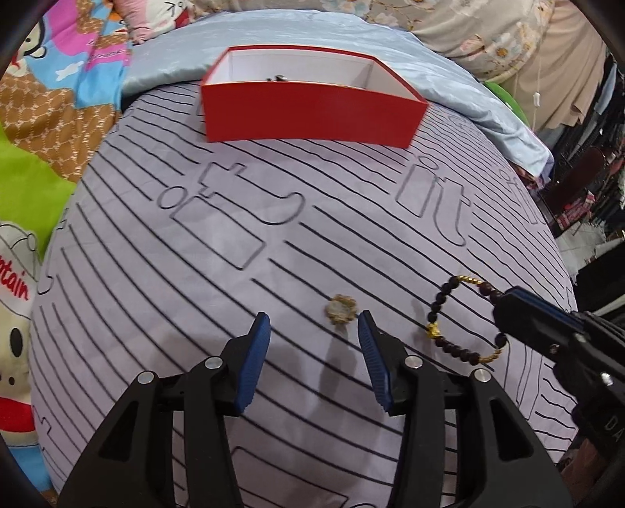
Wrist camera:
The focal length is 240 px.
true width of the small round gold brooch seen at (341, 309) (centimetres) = 2.0
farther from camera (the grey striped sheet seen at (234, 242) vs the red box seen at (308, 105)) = red box
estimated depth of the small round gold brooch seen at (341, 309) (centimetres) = 14.6
